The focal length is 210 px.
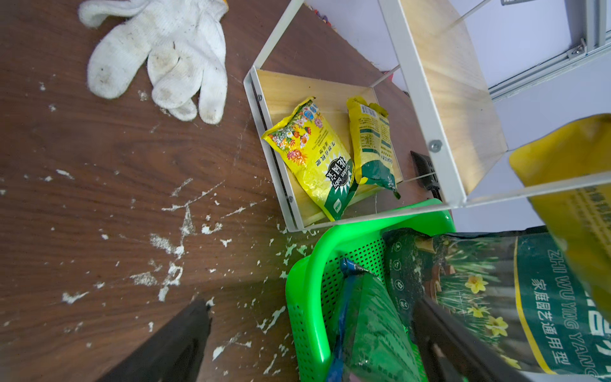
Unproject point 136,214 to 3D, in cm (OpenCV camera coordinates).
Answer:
(-15.4, 2.2, 19.2)

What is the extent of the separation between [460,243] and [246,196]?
302 mm

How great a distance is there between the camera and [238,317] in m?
0.226

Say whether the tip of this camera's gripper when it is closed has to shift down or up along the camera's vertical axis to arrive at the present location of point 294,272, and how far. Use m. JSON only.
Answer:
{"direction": "down", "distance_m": 0.043}

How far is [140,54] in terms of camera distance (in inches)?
8.41

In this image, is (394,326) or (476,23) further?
(476,23)

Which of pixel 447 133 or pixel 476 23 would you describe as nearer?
pixel 447 133

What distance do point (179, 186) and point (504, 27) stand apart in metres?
0.805

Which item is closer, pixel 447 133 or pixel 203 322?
pixel 203 322

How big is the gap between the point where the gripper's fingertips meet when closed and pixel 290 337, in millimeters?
200

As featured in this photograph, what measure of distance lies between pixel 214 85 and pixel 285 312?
26.4 centimetres

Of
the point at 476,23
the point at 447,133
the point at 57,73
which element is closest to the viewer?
the point at 447,133

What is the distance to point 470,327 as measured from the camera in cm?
28.1

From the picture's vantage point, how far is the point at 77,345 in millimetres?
156

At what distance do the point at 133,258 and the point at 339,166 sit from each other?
0.781ft

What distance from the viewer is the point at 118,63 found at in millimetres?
200

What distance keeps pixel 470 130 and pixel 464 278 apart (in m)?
0.213

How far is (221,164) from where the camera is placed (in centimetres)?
25.1

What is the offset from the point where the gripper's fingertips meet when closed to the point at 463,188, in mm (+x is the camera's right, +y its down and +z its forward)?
(96, -50, 37)

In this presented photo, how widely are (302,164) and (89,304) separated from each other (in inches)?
8.54

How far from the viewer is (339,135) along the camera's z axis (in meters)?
0.349

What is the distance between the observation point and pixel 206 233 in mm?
225

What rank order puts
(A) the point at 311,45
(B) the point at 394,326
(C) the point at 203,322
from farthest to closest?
(A) the point at 311,45
(B) the point at 394,326
(C) the point at 203,322

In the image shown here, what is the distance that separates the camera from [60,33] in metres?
0.186

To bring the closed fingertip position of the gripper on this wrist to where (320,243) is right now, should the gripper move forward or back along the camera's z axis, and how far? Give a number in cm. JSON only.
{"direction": "forward", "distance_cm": 10.2}

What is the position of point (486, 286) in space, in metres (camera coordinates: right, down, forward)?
(0.230, 0.119, 0.277)

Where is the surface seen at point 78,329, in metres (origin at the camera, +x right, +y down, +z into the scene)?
(-0.169, 0.098, 0.158)
